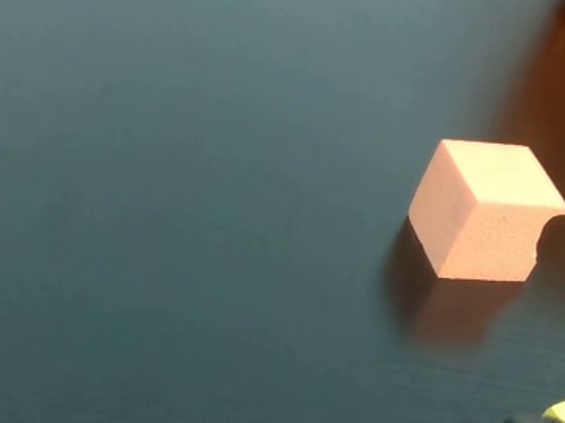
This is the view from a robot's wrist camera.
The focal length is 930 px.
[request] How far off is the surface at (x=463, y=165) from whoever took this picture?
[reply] 342 millimetres
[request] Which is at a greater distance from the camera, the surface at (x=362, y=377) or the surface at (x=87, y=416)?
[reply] the surface at (x=362, y=377)
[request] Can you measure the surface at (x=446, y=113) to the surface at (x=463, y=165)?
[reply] 111 millimetres
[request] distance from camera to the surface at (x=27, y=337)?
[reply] 273 millimetres
